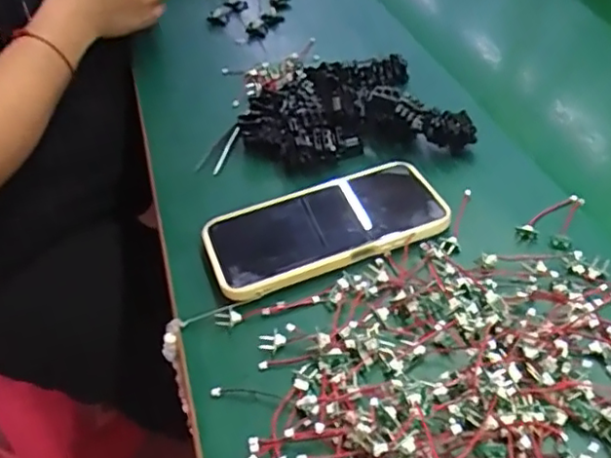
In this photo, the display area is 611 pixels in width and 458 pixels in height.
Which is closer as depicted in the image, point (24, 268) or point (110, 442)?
point (24, 268)

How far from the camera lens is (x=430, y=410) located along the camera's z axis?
334mm

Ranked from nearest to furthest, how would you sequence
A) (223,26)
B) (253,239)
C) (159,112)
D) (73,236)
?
(253,239) → (159,112) → (73,236) → (223,26)

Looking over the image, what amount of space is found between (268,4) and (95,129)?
0.901 feet

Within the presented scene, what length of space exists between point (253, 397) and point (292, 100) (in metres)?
0.29

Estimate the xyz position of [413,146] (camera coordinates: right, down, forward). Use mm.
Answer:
(96, -73, 553)

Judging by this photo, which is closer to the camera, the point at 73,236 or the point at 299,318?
the point at 299,318

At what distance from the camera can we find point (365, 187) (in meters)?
0.49

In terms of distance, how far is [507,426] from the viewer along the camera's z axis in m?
0.32

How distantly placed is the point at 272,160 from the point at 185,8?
31.7cm

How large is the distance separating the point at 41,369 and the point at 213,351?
1.321 ft

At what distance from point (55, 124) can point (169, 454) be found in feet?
1.95

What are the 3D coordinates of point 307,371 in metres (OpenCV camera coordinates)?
(0.001, 0.084, 0.369)

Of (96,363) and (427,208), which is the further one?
(96,363)

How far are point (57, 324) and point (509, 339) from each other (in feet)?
1.72

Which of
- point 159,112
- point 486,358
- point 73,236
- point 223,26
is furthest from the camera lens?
point 223,26

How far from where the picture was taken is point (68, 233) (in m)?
0.69

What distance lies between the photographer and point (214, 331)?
0.41 meters

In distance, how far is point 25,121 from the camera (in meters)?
0.62

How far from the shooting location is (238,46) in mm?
731

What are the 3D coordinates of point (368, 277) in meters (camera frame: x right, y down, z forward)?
(0.042, 0.032, 0.416)

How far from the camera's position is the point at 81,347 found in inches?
28.22

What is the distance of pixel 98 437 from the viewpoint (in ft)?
3.27
